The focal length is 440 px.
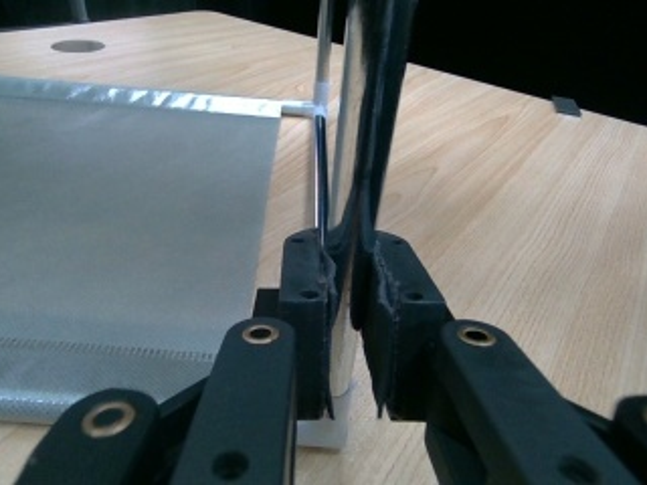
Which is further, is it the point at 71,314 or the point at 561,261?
the point at 561,261

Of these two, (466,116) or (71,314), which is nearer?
(71,314)

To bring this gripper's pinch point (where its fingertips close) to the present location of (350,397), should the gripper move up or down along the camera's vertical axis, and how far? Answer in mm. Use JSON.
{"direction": "down", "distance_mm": 40}

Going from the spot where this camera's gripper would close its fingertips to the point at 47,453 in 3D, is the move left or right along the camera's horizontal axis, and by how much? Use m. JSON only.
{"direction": "left", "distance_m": 0.035}

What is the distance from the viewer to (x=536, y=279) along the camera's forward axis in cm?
21.2

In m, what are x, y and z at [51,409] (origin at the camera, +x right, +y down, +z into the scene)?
(-0.083, 0.051, 0.128)

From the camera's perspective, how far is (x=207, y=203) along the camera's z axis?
0.755 feet

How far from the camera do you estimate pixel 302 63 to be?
0.46 metres

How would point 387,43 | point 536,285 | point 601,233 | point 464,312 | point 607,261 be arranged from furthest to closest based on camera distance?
point 601,233 → point 607,261 → point 536,285 → point 464,312 → point 387,43

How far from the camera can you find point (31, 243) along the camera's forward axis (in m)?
0.19

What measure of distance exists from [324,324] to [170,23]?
583 mm

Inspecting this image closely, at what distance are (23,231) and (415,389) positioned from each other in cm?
19.4

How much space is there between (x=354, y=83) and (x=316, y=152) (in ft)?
0.71

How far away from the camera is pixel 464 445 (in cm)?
6.7

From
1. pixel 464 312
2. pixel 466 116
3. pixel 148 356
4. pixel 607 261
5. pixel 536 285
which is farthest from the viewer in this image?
pixel 466 116

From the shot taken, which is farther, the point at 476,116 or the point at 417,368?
the point at 476,116

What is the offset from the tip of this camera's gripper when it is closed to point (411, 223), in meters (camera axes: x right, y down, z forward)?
(0.043, -0.018, 0.124)

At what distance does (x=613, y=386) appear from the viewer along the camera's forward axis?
0.17 meters

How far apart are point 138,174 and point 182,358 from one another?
135 millimetres

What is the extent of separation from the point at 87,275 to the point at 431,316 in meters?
0.15

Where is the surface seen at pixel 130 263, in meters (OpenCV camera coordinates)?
(-0.084, 0.009, 0.185)

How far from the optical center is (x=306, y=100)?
371 millimetres

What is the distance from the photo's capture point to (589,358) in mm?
176

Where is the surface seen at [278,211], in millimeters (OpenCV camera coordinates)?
(-24, -17, 231)

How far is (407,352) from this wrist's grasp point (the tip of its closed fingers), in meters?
0.04

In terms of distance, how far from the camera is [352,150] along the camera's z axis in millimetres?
79

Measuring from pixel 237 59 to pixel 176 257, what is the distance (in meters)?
0.32
